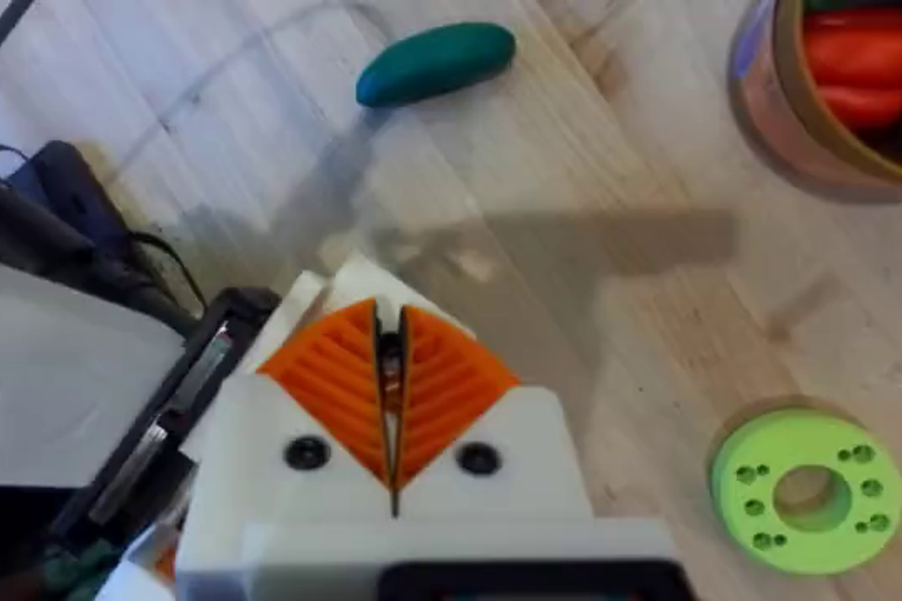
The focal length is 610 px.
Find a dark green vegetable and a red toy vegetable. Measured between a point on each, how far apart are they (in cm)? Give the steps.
Dark green vegetable: pixel (436, 62), depth ≈ 32.8 cm
Red toy vegetable: pixel (852, 49), depth ≈ 26.8 cm
Difference in the image plane ≈ 17.8 cm
Depth difference = 32.8 - 26.8 = 6.0 cm
Distance = √(difference in the image plane² + depth difference²) = √(17.8² + 6.0²) = 18.8 cm
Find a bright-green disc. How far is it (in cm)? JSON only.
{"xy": [800, 484], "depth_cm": 34.5}
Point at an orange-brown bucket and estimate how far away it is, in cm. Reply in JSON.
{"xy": [769, 116], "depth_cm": 28.8}
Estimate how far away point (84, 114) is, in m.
0.41
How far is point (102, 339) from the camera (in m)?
0.17
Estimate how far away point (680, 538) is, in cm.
36.0
